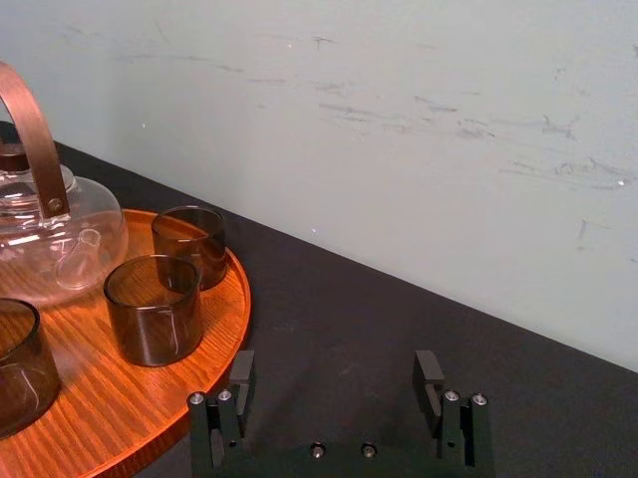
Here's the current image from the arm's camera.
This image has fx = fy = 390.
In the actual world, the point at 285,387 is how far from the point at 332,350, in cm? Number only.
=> 5.5
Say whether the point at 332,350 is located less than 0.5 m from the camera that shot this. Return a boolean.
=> true
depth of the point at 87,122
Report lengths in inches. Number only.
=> 24.7
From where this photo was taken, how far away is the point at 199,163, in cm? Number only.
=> 53.4
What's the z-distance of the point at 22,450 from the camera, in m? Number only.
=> 0.234
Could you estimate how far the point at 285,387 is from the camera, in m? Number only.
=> 0.294
